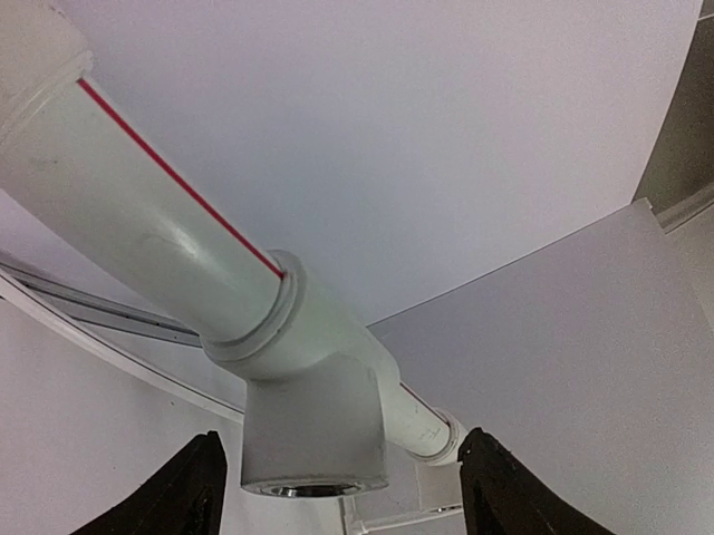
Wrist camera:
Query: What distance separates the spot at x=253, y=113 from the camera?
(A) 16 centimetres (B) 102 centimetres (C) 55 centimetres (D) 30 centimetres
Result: D
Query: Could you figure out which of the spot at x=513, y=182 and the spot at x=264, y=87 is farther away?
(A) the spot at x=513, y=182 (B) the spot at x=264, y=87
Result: A
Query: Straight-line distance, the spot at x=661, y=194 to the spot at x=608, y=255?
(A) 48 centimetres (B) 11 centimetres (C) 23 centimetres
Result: A
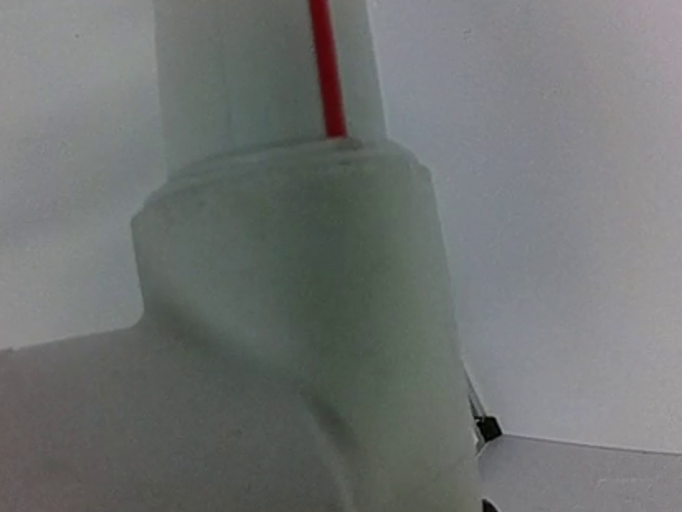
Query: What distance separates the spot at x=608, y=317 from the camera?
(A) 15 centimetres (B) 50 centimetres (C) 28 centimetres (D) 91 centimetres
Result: B
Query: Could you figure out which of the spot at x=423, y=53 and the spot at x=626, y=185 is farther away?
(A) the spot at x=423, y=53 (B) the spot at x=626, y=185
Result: A
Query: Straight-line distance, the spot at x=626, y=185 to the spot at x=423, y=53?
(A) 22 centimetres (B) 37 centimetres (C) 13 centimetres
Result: A
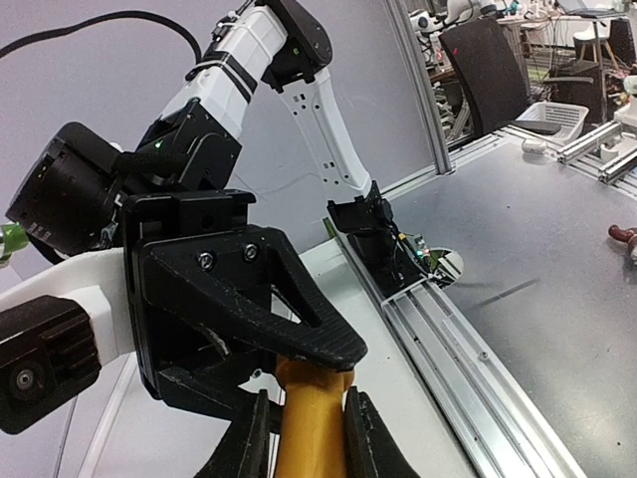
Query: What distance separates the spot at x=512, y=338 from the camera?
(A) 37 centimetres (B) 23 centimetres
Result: A
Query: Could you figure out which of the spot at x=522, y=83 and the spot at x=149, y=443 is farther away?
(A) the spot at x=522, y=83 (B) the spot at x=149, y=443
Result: A
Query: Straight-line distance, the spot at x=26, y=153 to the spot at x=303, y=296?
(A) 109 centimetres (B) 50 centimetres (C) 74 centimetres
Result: C
